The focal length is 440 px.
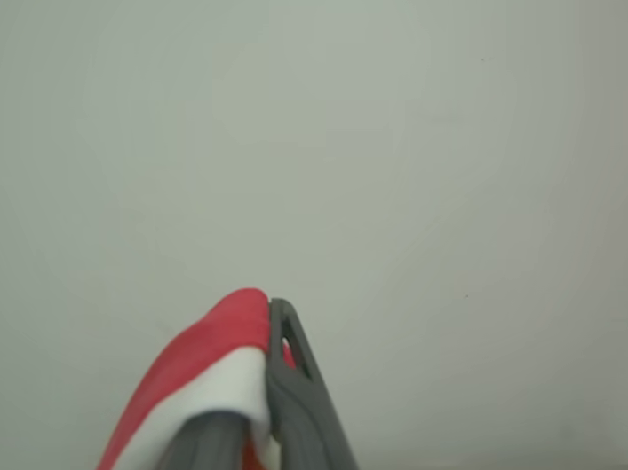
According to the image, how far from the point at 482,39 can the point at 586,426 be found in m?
0.81

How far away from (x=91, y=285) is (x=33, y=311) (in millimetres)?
95

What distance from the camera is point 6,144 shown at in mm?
565

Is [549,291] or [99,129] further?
[549,291]

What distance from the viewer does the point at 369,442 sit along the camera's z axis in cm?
79.0

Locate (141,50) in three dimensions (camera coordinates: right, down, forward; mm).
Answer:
(-239, -256, 603)

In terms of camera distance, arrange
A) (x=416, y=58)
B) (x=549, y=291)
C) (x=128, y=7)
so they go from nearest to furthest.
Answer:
(x=128, y=7) → (x=416, y=58) → (x=549, y=291)

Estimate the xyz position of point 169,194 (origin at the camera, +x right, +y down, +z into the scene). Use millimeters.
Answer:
(-217, -61, 636)

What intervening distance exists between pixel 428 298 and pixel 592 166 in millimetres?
376

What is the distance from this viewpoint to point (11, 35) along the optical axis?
0.55 metres

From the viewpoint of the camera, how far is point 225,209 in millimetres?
662

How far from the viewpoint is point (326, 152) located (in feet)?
2.29

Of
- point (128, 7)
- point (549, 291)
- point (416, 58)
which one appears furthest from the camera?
point (549, 291)

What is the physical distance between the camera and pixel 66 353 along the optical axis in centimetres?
61.6

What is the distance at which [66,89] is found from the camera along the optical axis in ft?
1.91

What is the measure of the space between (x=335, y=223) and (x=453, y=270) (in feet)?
0.77

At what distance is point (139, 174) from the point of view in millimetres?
621

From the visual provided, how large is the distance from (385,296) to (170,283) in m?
0.36

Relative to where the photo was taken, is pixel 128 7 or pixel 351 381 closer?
pixel 128 7

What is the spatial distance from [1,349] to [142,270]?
0.802 feet

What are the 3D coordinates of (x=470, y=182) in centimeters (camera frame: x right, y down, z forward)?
(26.0, -8.7, 77.0)

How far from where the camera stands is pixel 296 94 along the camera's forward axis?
0.67 meters

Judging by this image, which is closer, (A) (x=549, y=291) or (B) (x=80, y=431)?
(B) (x=80, y=431)
